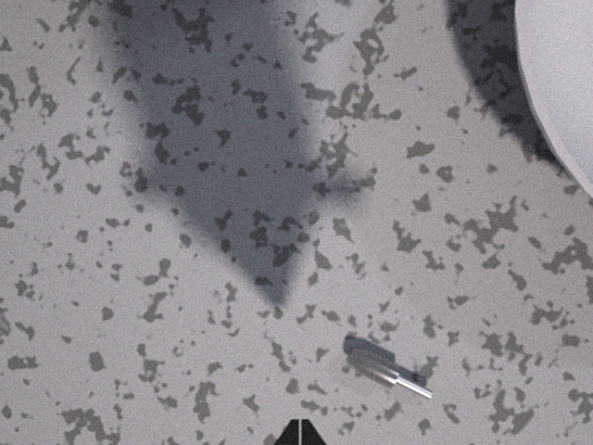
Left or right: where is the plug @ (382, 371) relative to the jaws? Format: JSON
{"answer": "right"}
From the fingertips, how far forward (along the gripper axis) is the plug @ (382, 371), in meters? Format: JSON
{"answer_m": 0.042}
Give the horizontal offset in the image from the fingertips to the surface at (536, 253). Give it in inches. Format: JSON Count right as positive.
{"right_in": 4.1}
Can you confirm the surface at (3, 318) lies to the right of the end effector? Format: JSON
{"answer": false}
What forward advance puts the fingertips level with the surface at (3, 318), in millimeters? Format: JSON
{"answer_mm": 64}
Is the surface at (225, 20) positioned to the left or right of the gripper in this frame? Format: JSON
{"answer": "left"}
